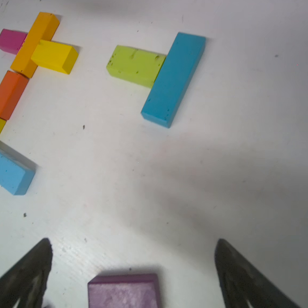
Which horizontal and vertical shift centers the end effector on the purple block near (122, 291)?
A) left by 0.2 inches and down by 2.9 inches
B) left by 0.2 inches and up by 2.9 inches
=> A) left by 0.2 inches and down by 2.9 inches
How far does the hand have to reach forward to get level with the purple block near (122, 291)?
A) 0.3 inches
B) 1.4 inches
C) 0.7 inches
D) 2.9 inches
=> C) 0.7 inches
